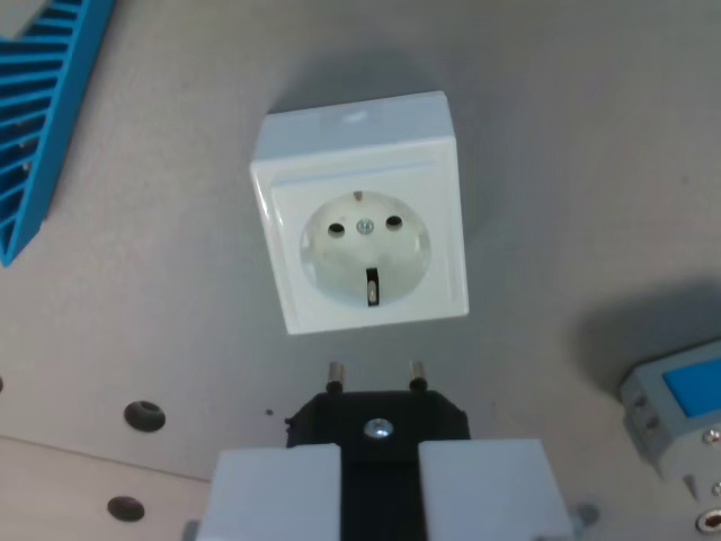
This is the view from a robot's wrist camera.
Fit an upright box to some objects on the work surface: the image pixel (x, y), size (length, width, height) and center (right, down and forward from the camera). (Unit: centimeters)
- white power socket: [359, 205]; [6.2, 5.9, 5.2]; [0.2, -2.1, 22.9] cm

